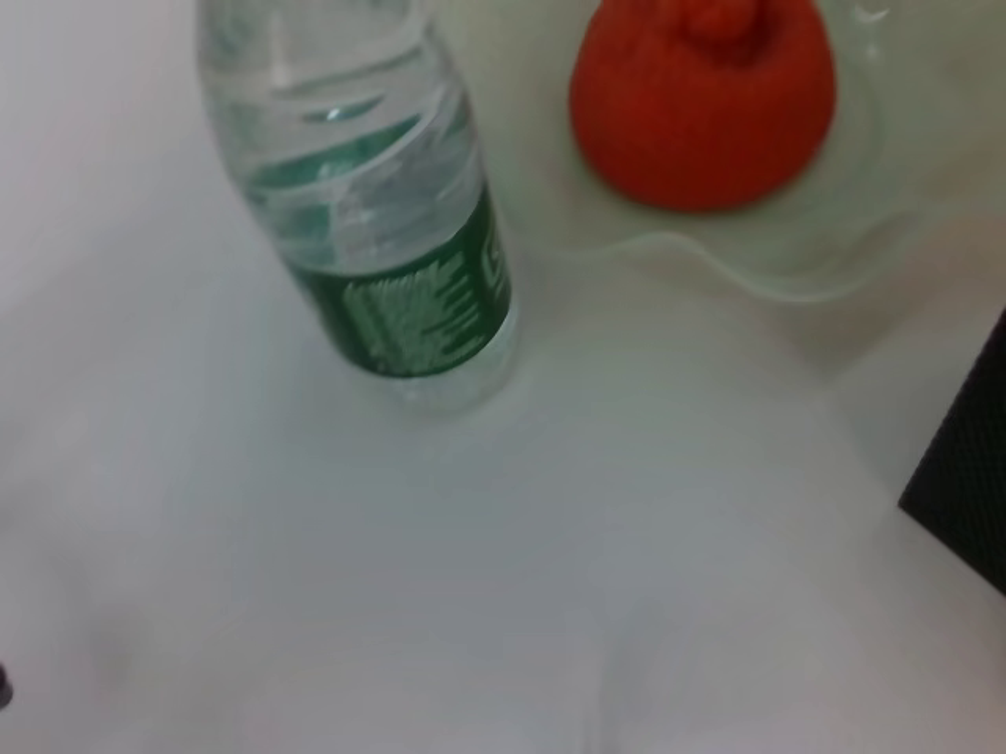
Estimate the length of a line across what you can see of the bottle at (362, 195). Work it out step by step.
Real size ≈ 5.7 cm
Edges: (256, 221), (482, 168)
Size in pixels = √((482 - 256)² + (221 - 168)²) = 232 px
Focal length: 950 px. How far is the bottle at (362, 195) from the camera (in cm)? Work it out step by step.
Distance = focal length × real size / size in pixels = 950 × 5.7 / 232 = 23.3 cm
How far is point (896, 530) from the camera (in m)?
0.265
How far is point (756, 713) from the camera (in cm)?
24.7
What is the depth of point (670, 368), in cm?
30.0
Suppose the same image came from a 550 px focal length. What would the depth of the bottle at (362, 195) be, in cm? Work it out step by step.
Distance = focal length × real size / size in pixels = 550 × 5.7 / 232 = 13.5 cm
